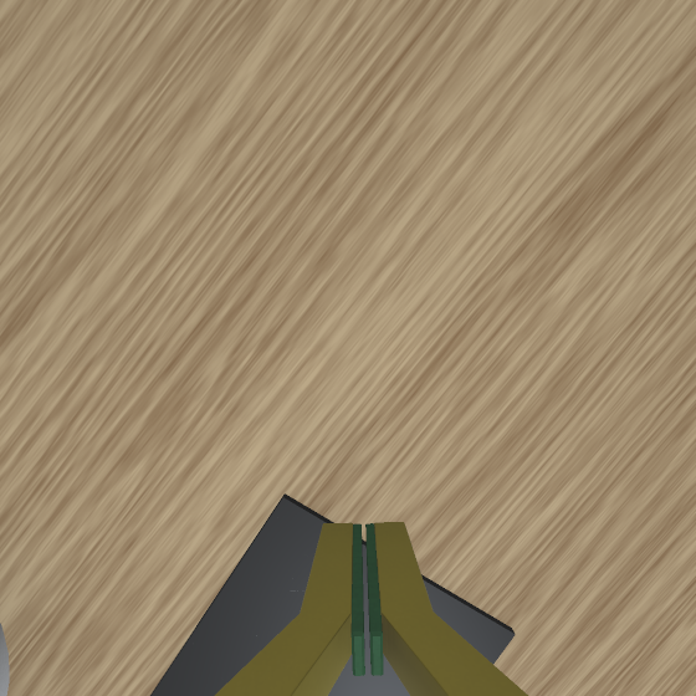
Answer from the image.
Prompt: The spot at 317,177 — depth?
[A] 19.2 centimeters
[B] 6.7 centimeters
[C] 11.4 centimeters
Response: [C]

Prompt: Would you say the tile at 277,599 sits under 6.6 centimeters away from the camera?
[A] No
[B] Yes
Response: [A]

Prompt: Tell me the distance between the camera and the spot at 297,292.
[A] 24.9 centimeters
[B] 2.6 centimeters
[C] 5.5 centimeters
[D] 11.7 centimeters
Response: [D]

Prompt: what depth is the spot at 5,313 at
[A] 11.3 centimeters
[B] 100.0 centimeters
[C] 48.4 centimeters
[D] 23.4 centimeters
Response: [A]

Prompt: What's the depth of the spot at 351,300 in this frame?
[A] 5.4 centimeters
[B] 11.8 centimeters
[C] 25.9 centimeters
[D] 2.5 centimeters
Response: [B]

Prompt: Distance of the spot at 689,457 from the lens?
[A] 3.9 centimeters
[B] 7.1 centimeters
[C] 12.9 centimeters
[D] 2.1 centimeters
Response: [C]

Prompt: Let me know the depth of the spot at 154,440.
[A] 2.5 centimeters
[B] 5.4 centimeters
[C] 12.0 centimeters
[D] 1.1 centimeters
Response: [C]

